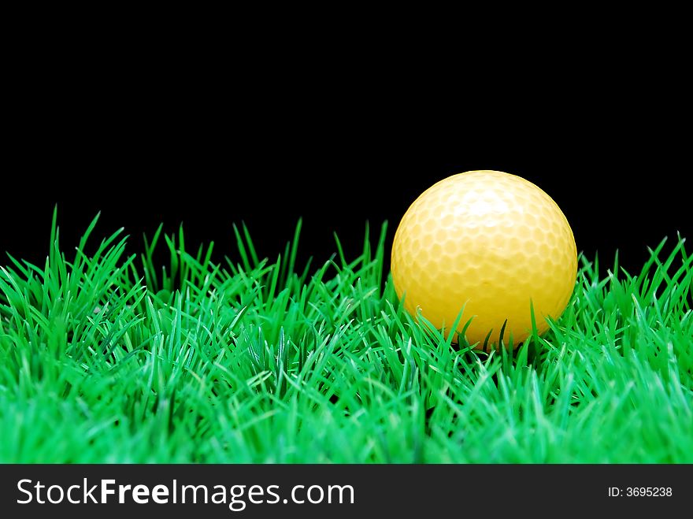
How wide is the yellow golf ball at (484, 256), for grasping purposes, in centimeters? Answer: About 4.3 cm, judging by the image.
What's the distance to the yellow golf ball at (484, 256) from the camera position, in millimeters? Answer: 274 mm or so.
